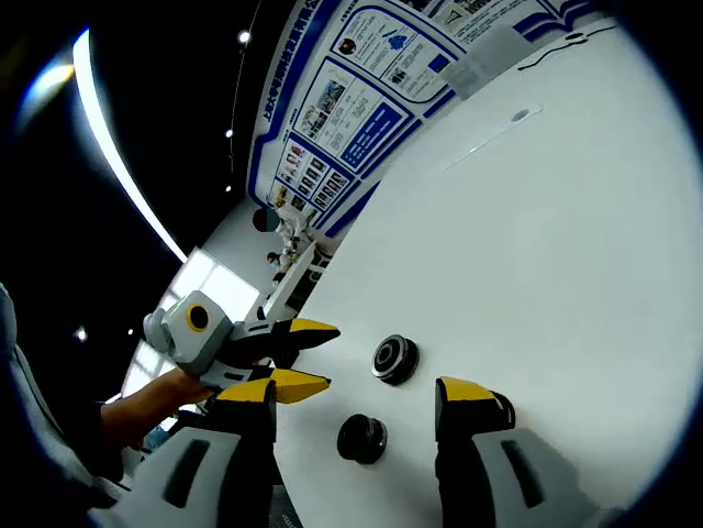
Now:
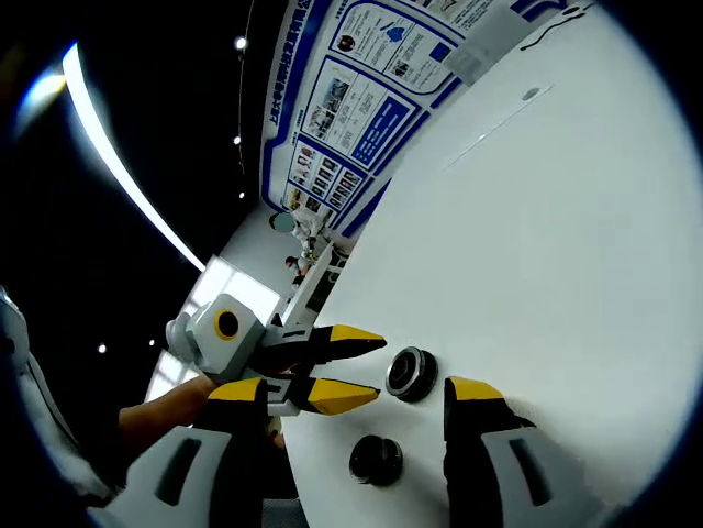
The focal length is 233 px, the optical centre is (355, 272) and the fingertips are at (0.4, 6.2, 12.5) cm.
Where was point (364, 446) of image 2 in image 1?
[351, 424]
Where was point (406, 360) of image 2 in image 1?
[391, 346]
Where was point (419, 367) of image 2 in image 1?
[402, 353]
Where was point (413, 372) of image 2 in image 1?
[397, 357]
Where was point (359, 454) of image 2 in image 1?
[347, 432]
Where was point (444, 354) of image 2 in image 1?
[426, 343]
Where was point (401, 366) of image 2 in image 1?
[386, 351]
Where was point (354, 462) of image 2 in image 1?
[341, 439]
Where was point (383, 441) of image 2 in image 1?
[370, 420]
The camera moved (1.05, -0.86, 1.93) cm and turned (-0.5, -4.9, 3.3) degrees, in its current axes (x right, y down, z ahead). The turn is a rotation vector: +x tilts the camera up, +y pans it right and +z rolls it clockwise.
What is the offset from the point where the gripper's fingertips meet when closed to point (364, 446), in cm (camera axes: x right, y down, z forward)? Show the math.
Same point in image 1: (351, 424)
Lens distortion: too large to triangulate
Depth ≈ 13.7 cm
Right of the camera ≈ 0.6 cm
Down from the camera ≈ 12.8 cm
Offset = (right, down, depth) - fingertips = (0.6, 12.8, 13.7) - (0.4, 6.2, 12.5) = (0.2, 6.6, 1.2) cm
Would the fingertips close on that exact spot? no
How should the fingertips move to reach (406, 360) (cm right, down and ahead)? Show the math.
Same point in image 1: (391, 346)
Lens distortion: too large to triangulate
Depth ≈ 16.3 cm
Right of the camera ≈ 3.8 cm
Down from the camera ≈ 6.6 cm
Offset = (right, down, depth) - fingertips = (3.8, 6.6, 16.3) - (0.4, 6.2, 12.5) = (3.4, 0.4, 3.8) cm
Would the fingertips close on that exact spot? no
